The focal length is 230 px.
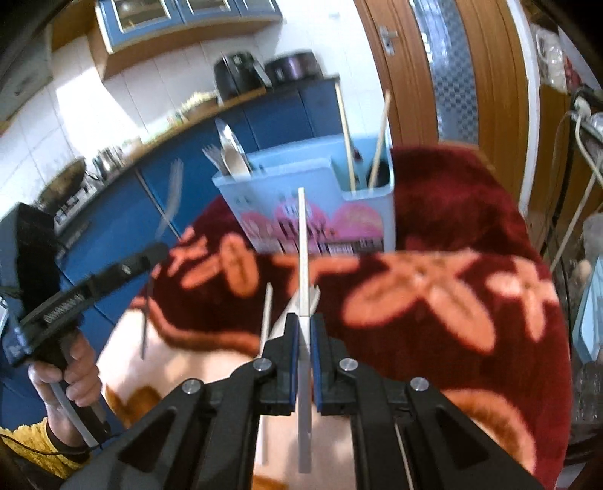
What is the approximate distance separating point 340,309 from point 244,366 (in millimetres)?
138

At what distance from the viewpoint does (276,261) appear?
27.7 cm

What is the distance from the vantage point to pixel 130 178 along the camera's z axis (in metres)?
0.515

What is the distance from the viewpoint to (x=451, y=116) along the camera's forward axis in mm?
885

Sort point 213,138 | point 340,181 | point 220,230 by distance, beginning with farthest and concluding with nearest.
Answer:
point 213,138
point 220,230
point 340,181

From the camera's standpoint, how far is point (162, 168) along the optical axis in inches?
23.03

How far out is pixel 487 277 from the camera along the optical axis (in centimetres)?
16.7

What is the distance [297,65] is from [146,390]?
1.457m

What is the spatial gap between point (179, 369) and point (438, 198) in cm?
38.2

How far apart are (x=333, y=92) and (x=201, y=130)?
919mm

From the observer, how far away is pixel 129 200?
532 mm

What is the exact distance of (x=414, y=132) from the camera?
109.7 cm

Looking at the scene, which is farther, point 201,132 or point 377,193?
point 201,132

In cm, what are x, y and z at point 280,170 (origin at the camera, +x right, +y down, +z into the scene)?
(-1.9, -8.3, 19.7)

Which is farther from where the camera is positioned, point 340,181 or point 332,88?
point 332,88

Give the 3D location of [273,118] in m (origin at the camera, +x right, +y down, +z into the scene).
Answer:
(-0.128, -0.627, 0.864)

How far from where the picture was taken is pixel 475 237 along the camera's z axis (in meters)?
0.217
